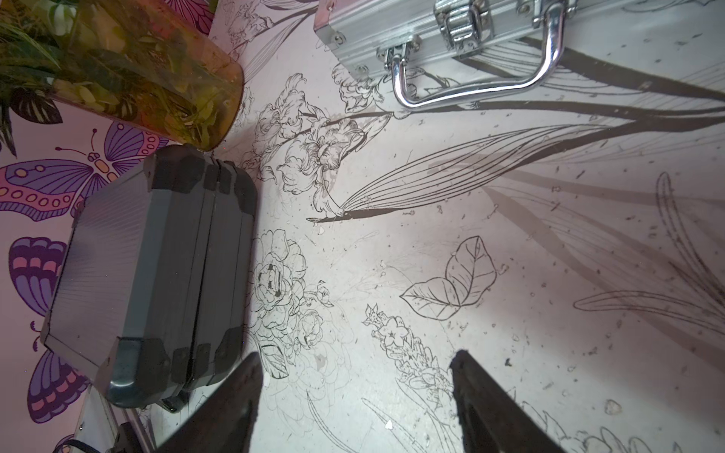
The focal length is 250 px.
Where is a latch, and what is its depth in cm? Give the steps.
Position in the image: (461, 16)
Edge pixels: (438, 26), (490, 26)
Span in the image = 490 − 438 = 52 px
Real span ≈ 3.2 cm
Depth = focal length × real span / span in the image = 250 × 3.2 / 52 = 15.4 cm
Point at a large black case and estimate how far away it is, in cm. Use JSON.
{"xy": [144, 318], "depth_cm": 20.4}
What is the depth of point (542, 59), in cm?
14.8
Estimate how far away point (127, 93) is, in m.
0.298
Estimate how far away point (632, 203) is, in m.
0.127
